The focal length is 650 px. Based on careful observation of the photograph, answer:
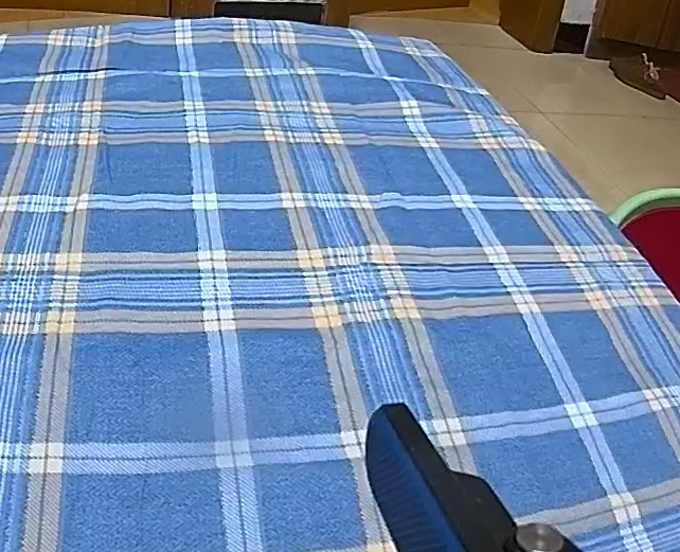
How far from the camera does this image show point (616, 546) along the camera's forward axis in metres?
0.222

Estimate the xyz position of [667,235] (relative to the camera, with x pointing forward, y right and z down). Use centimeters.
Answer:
(48.1, 26.9, -2.8)

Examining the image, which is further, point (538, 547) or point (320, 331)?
point (320, 331)

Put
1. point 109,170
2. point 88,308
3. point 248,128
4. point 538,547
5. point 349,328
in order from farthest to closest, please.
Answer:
1. point 248,128
2. point 109,170
3. point 349,328
4. point 88,308
5. point 538,547

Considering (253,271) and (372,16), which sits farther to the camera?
(372,16)

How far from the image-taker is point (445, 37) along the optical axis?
7.434 ft

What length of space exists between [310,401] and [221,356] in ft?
0.131

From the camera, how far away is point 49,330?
0.246 m

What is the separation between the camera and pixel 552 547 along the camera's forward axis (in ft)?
0.264

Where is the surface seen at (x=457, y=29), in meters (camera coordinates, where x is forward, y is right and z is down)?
(2.367, 0.485, -0.927)

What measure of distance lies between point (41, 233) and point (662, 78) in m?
2.760

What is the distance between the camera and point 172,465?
0.702ft

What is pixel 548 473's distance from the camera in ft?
0.797

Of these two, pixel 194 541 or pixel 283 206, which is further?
pixel 283 206

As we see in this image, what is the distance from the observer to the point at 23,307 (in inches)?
9.88

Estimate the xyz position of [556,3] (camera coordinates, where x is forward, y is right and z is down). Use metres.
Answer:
(2.262, 0.882, -1.004)

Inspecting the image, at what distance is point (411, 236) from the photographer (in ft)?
1.122

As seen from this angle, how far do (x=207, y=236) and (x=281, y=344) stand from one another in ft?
0.251

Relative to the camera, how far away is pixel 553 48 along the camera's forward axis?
7.791ft

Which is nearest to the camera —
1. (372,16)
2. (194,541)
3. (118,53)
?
(194,541)

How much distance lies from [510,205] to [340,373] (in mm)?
179

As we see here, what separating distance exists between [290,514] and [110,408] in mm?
77

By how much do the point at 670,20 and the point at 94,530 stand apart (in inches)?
116.79
